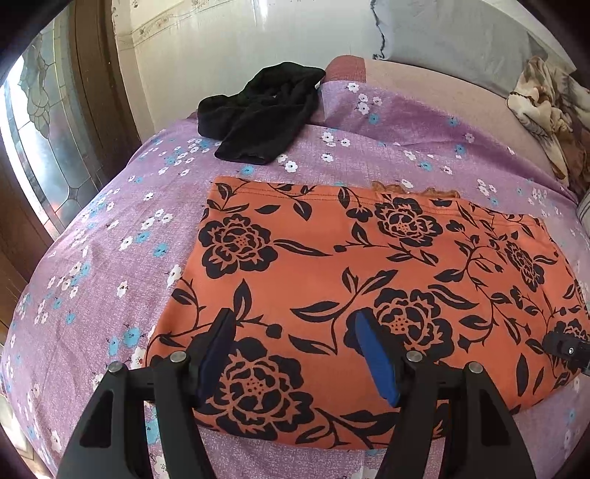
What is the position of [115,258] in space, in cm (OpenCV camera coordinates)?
(-23.3, 0.6, 22.7)

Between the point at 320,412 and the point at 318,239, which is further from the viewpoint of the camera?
the point at 318,239

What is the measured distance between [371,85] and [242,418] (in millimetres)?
531

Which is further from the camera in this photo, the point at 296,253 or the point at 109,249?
the point at 109,249

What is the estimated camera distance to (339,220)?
21.6cm

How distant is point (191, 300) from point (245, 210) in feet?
0.349

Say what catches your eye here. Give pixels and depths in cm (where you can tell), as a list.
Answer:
- patterned blanket [549, 111]
- crumpled black garment [258, 114]: 35.8 cm
- glass-paned door [41, 147]
- purple flowered bedsheet [111, 228]: 27.0 cm

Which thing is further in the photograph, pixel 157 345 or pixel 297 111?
pixel 297 111

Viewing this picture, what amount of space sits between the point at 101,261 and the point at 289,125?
39.2 centimetres

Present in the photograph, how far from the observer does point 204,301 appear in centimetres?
15.7

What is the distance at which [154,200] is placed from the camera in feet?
1.027

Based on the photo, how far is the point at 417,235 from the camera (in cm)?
20.3

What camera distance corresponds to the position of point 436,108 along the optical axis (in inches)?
12.48

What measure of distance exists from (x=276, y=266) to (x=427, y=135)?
0.433 meters

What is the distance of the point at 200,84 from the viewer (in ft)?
2.089

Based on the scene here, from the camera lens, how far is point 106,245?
0.245 meters

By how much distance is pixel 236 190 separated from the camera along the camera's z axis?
0.233 meters

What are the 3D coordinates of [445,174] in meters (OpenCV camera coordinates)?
(0.256, -0.133, 0.304)
